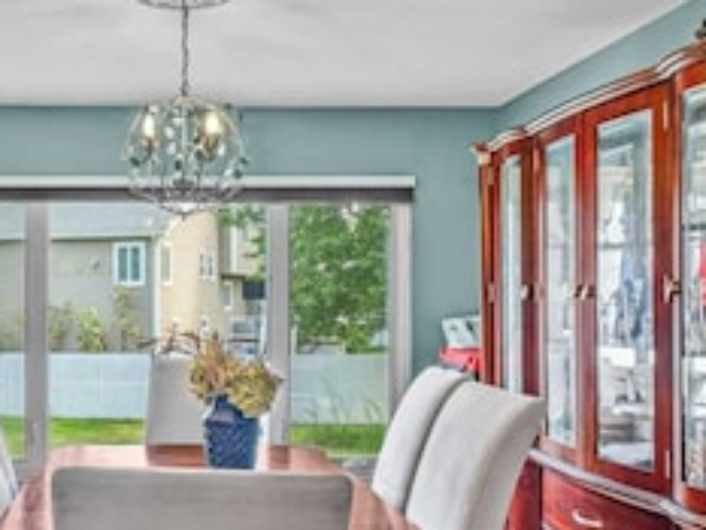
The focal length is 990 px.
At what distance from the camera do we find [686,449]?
9.32 ft

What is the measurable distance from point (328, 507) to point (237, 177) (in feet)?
7.07

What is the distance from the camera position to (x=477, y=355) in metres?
5.03

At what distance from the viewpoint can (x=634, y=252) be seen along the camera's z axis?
128 inches

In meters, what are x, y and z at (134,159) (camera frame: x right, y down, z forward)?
(-0.76, -0.37, 3.34)

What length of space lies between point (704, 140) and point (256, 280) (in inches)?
123

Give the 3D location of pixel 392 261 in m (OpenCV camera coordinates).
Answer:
(0.19, -0.01, 5.73)

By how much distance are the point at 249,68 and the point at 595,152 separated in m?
1.74

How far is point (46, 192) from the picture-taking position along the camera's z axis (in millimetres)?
5196

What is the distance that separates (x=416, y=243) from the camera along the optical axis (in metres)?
5.67

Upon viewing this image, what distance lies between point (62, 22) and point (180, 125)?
75 cm

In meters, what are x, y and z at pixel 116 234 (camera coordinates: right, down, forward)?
(-1.33, -0.17, 5.39)

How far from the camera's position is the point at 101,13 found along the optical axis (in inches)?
139

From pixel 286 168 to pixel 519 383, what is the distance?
2035mm

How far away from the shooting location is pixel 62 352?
5350mm

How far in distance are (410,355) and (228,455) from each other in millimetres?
2728

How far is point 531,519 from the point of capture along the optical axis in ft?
12.5

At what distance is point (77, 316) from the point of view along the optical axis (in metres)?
5.35
